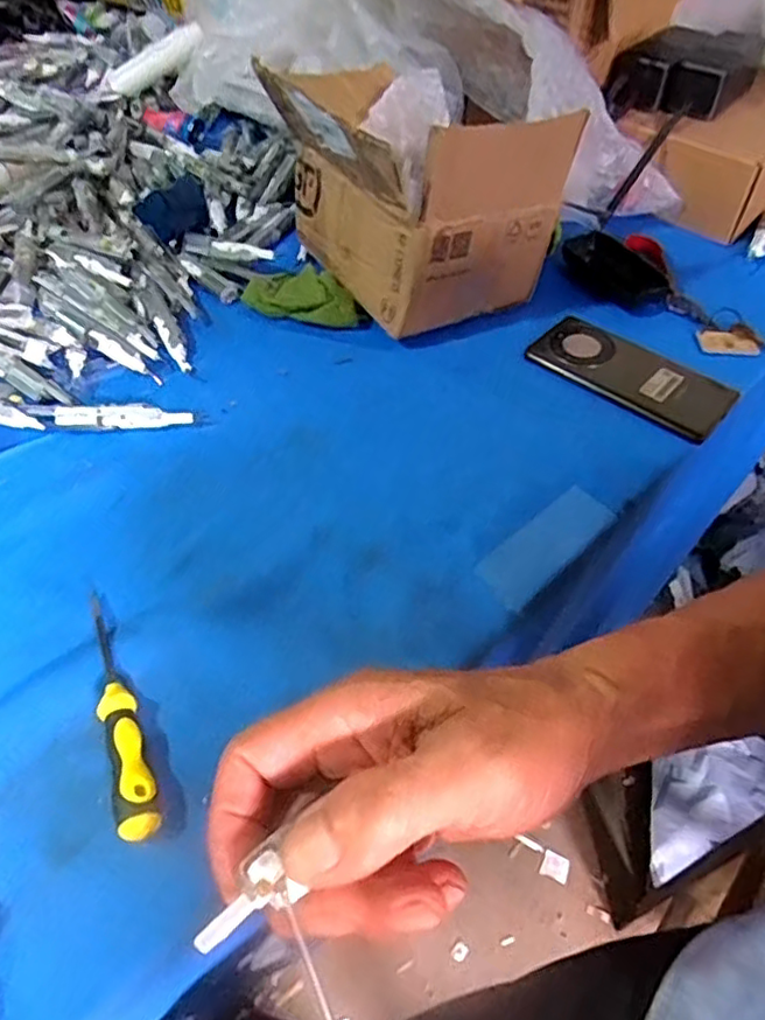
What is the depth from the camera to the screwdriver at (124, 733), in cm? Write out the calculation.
Edge pixels: (97, 596), (139, 843)
True span across the line of sight ≈ 14.1 cm
Apparent span = √((139 − 97)² + (843 − 596)²) = 251 px
Focal length ≈ 690 px
Distance = focal length × true span / apparent span = 690 × 14.1 / 251 = 38.8 cm
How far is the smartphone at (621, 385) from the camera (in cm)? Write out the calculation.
Edge pixels: (545, 332), (722, 420)
True span across the line of sight ≈ 16.6 cm
Apparent span = √((722 − 545)² + (420 − 332)²) = 198 px
Distance = focal length × true span / apparent span = 690 × 16.6 / 198 = 57.8 cm
